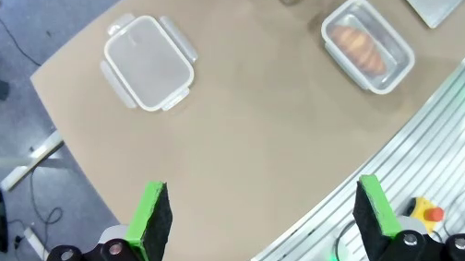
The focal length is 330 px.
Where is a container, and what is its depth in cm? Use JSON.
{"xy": [356, 15], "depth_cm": 69.5}
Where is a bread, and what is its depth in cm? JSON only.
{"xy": [360, 48], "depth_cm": 65.6}
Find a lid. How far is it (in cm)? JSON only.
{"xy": [143, 54], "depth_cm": 65.0}
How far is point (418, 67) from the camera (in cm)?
70.7
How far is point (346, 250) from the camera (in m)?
0.743
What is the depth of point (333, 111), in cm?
66.9
